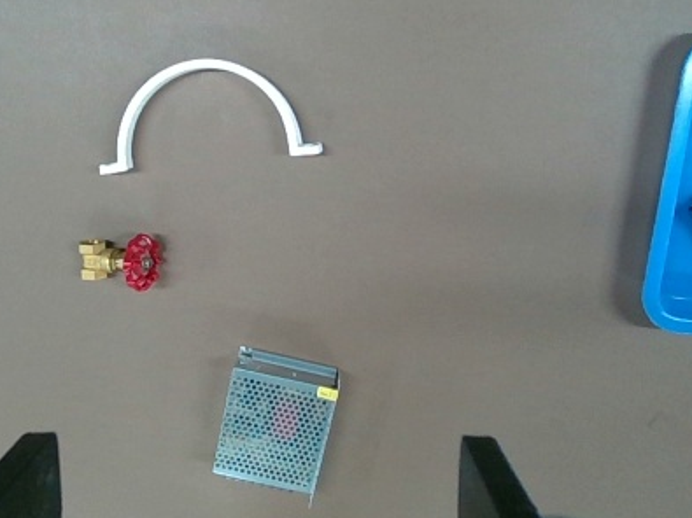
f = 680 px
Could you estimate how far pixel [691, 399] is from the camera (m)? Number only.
0.674
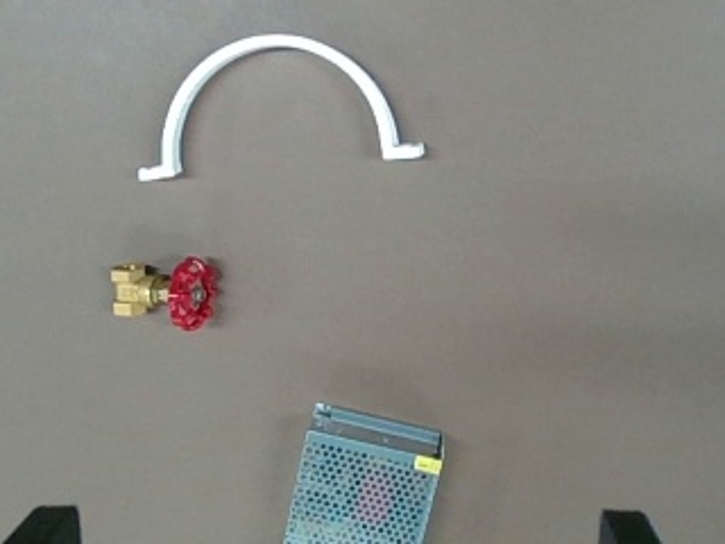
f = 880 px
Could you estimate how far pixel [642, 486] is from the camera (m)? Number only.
0.660
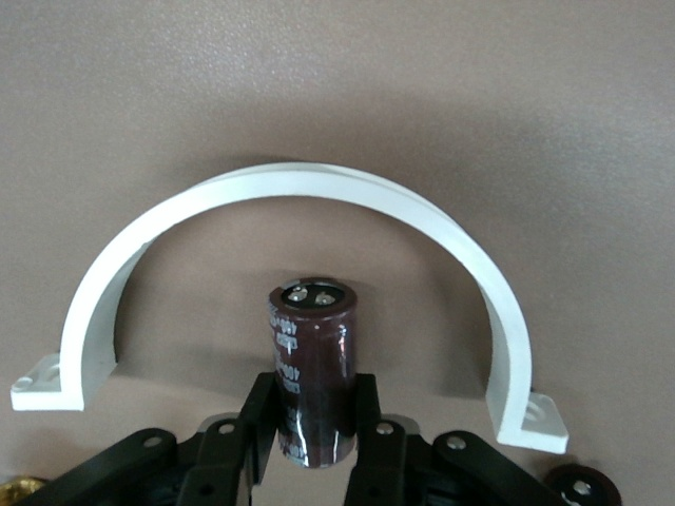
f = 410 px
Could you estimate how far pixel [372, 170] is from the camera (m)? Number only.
0.138
